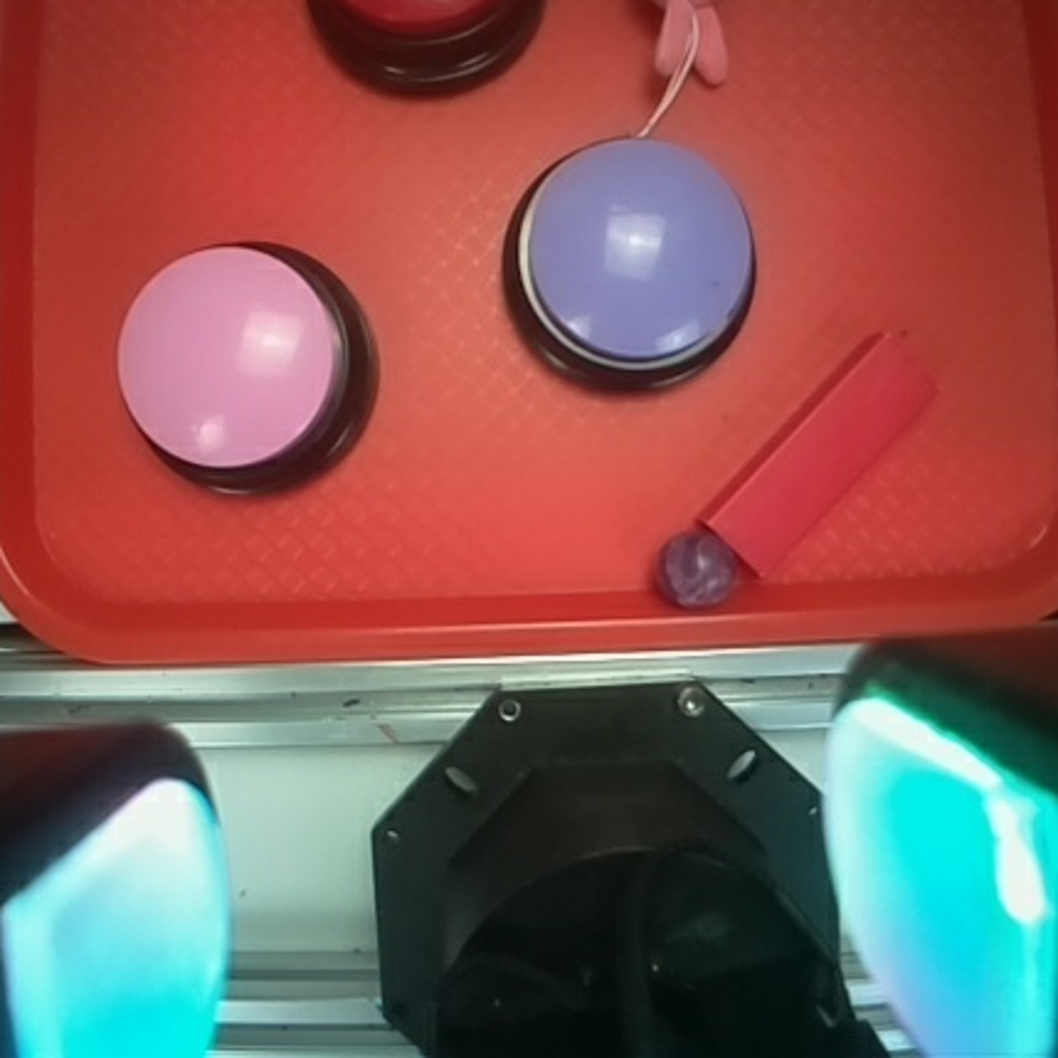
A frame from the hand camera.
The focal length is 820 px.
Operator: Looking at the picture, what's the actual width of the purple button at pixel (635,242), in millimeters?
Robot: 75 millimeters.
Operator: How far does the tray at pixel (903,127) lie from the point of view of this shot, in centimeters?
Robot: 28.8 centimeters.
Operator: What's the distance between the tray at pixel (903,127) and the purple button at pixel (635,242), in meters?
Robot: 0.121 meters.
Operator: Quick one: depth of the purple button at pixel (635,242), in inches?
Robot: 10.1 inches.
